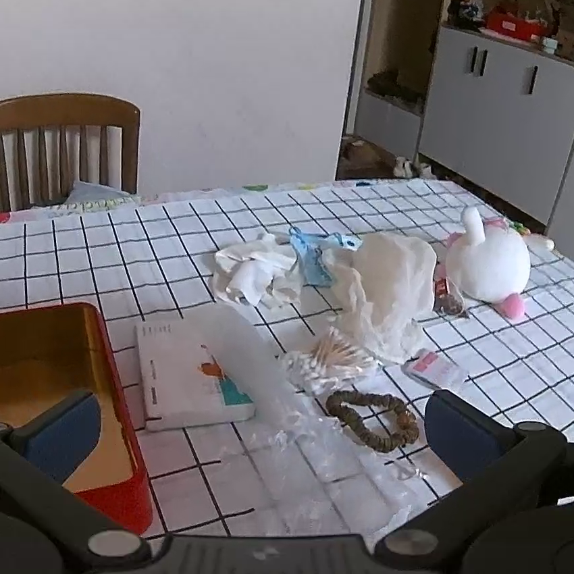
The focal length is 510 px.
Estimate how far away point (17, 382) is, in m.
0.38
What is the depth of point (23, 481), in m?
0.07
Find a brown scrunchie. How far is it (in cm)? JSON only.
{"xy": [337, 407], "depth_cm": 39.3}
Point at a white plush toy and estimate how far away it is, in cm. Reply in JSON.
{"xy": [488, 261], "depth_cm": 52.2}
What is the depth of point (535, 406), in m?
0.41
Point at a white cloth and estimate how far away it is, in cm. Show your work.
Location: (259, 270)
Edges: (217, 270), (298, 270)
Apparent span = 298 - 217 = 81 px
Physical span ≈ 9.2 cm
Depth = focal length · physical span / apparent span = 510 · 9.2 / 81 = 57.9 cm
